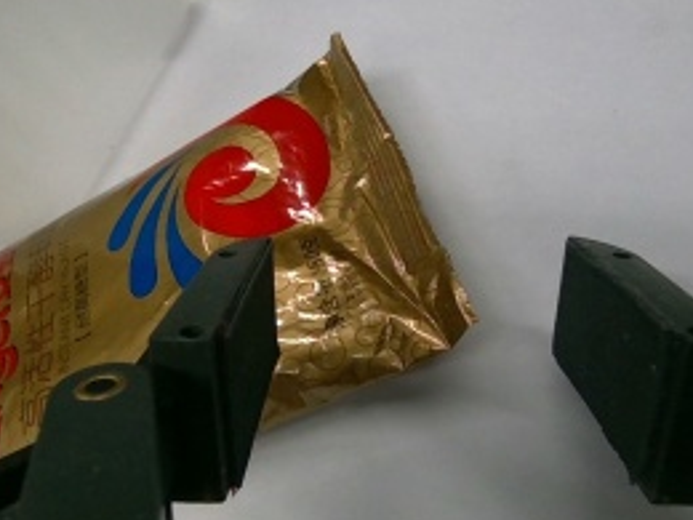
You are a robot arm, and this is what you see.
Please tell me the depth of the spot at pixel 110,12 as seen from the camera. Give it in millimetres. 200
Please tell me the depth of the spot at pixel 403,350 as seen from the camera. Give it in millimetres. 117
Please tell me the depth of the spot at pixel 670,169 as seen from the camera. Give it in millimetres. 127
